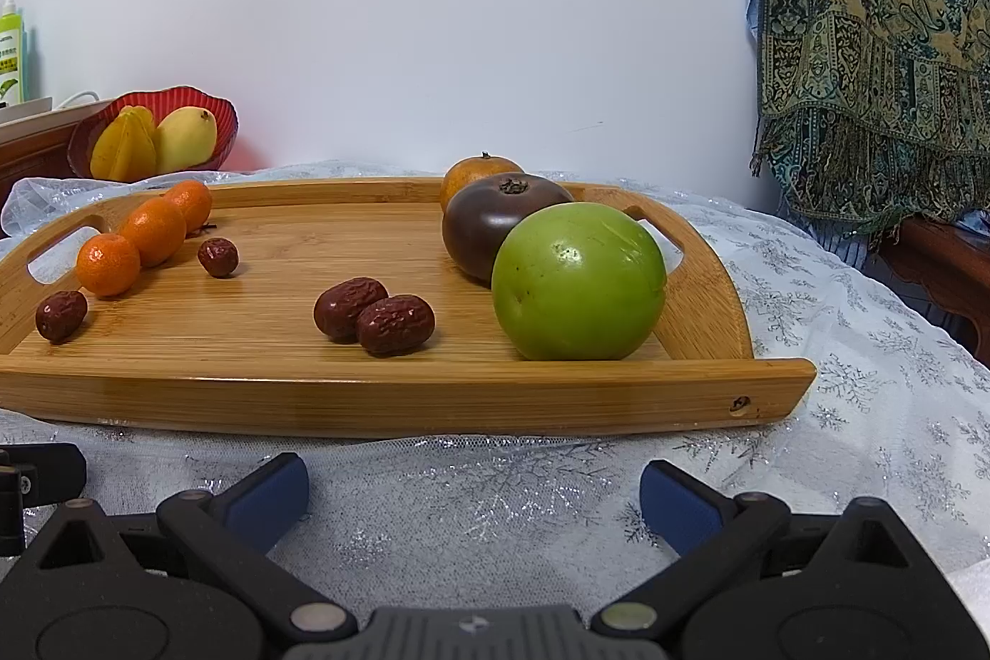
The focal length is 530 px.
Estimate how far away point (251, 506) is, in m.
0.097
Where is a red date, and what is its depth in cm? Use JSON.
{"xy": [60, 314], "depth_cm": 18.6}
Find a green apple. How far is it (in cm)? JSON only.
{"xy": [578, 281], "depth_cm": 15.8}
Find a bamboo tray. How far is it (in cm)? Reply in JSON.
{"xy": [353, 392], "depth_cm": 15.2}
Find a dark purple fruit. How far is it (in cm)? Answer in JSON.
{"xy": [496, 217], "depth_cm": 23.1}
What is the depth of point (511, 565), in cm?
13.2
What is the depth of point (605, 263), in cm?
15.7
